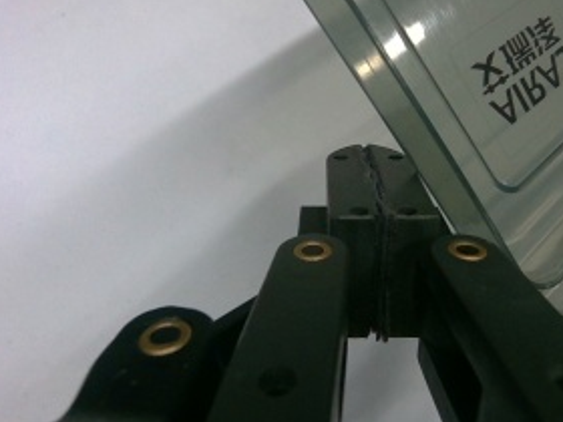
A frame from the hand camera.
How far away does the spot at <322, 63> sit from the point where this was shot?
Roughly 13.7cm
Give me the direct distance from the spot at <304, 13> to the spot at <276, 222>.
Roughly 7.4cm
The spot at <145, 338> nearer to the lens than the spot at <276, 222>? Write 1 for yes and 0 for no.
1
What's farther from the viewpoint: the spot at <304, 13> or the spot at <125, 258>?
The spot at <304, 13>
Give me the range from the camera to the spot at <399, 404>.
Roughly 10.3cm
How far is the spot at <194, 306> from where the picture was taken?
Roughly 11.3cm
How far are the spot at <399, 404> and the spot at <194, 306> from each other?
Roughly 5.6cm
